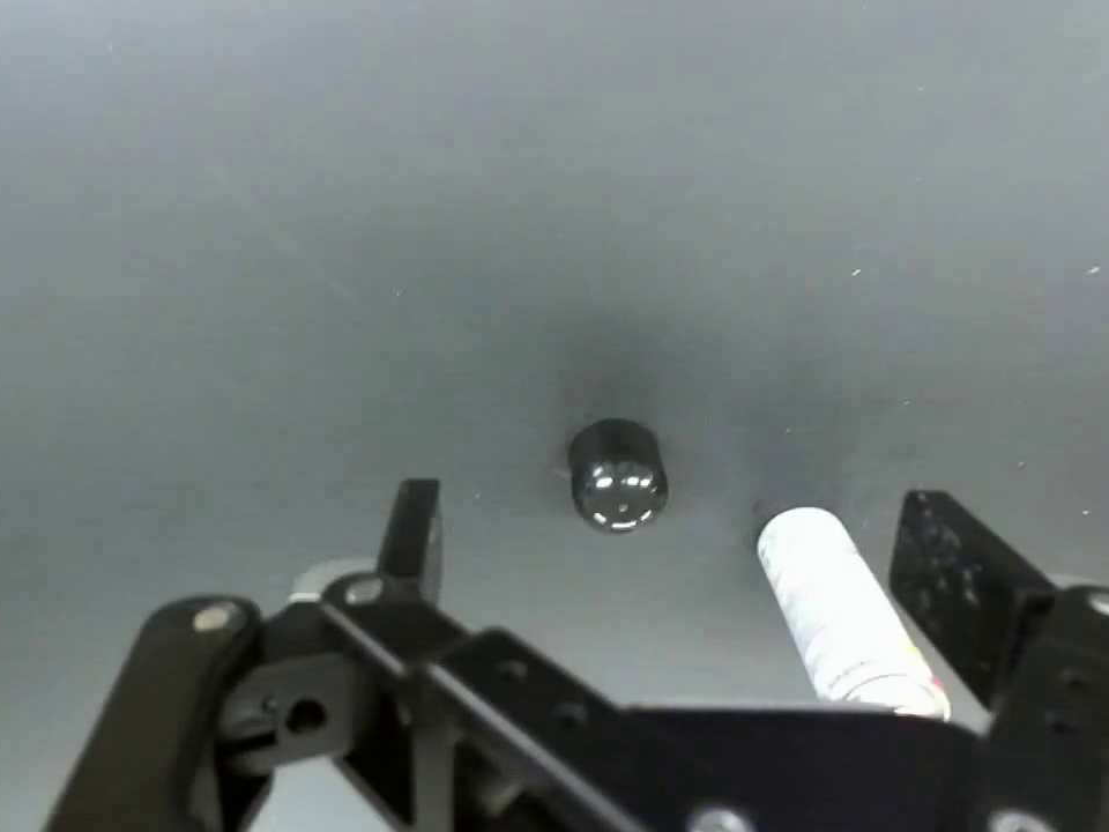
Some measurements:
Q1. If one person said the bottle at pixel (838, 606) is left of the lid and another said the lid is left of the bottle at pixel (838, 606), which claim would be right, the first claim or the second claim?
a: the first claim b: the second claim
A1. b: the second claim

Q2. To make the bottle at pixel (838, 606)'s bounding box enclose the lid as well, do you extend it on the right or left side?
a: right b: left
A2. b: left

Q3. Going from the top of the image toward the bottom, which do you get to later: the lid or the bottle at pixel (838, 606)?
a: the bottle b: the lid
A3. a: the bottle

